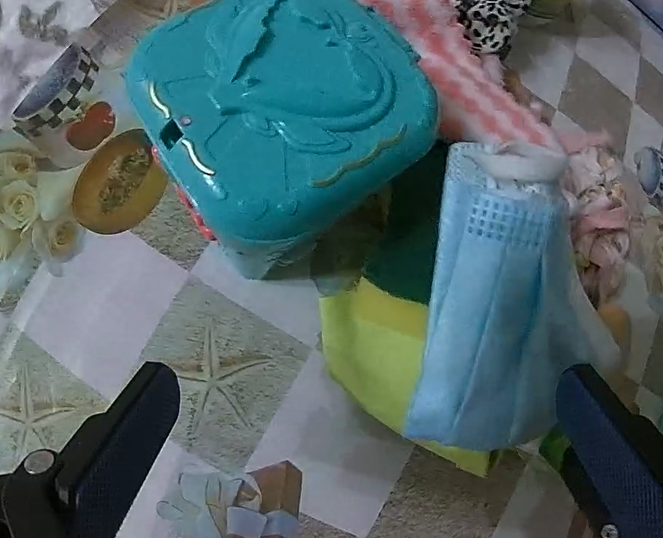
**Question:** Please report the distance between the lens and the surface at column 321, row 402. (in inches) Round it. Just the number.
**Answer:** 7

**Question:** how far away is the surface at column 330, row 331 from the surface at column 45, row 260
(in inches) Round it. Just the number.
**Answer:** 5

**Question:** the depth at the surface at column 403, row 202 (inches)? Round it. Just the number.
**Answer:** 6

**Question:** Depth comparison between the surface at column 330, row 331 and the surface at column 279, row 69: which is farther?
**Answer:** surface at column 330, row 331

